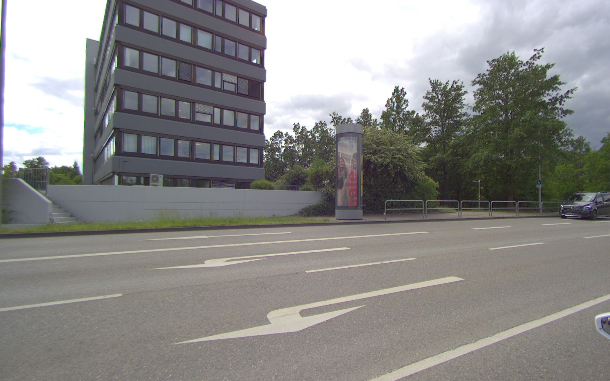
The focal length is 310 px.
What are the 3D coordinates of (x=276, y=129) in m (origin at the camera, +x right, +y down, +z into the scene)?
(-7.84, -15.58, 79.69)

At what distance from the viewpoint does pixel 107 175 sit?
2816cm

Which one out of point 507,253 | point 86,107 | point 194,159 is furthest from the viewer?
point 86,107

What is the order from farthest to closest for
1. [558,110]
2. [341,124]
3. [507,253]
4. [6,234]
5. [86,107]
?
[86,107], [558,110], [341,124], [6,234], [507,253]

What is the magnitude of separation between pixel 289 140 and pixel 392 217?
58.0 meters

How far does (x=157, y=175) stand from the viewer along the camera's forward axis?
25.2 m

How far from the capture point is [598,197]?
72.3 feet

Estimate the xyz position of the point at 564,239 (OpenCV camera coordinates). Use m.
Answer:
(8.35, 1.46, 10.15)

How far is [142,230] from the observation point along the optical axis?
33.1 ft

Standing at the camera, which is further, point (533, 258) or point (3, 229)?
point (3, 229)

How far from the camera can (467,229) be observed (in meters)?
12.3

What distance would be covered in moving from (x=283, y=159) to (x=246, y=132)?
44.5m

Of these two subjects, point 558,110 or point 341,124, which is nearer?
point 341,124

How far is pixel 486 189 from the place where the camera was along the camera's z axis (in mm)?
37819

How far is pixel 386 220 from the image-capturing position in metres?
15.3

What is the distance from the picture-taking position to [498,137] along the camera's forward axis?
2866 centimetres

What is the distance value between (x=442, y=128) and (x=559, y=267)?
33.9 metres

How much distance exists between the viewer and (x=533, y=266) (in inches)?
251

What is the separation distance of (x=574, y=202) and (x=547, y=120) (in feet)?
23.0

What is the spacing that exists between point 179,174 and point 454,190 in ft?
120

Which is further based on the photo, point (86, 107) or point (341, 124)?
point (86, 107)

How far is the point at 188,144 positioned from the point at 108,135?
274 inches

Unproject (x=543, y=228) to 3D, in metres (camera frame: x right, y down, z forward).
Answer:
(9.53, 1.37, 12.62)
